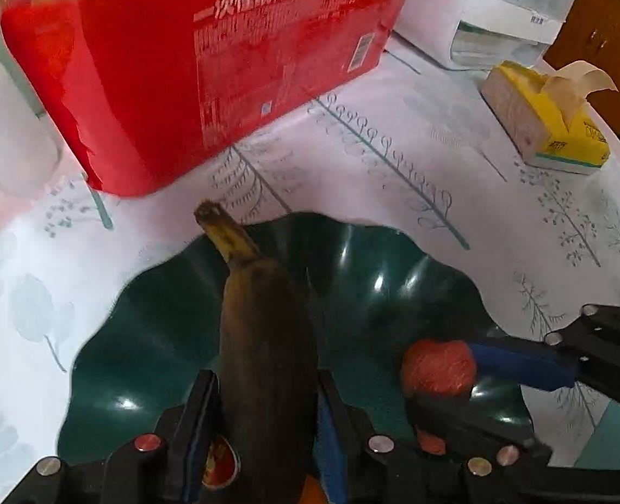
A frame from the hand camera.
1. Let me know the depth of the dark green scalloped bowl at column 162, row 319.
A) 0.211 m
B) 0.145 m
B
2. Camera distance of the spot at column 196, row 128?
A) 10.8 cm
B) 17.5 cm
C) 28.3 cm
B
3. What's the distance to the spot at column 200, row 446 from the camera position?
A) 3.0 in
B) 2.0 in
A
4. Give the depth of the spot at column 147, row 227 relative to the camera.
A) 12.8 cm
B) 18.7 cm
B
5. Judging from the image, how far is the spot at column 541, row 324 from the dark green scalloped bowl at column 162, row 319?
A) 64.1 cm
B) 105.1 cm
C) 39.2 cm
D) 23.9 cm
D
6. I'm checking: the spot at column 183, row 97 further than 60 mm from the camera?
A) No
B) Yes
B
